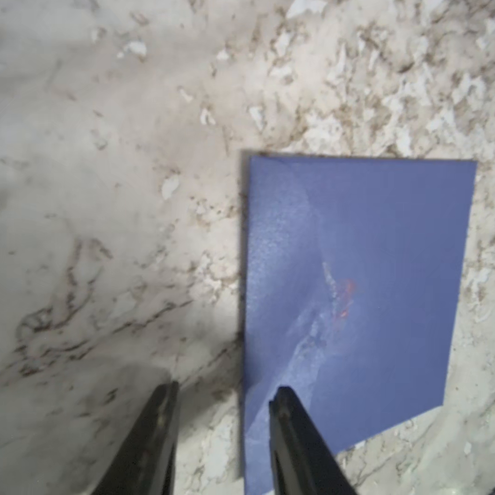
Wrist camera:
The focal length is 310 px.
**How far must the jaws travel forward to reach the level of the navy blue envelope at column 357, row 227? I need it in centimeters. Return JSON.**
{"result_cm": 3.8}

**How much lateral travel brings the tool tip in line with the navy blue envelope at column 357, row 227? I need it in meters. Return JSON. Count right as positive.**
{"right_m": 0.050}

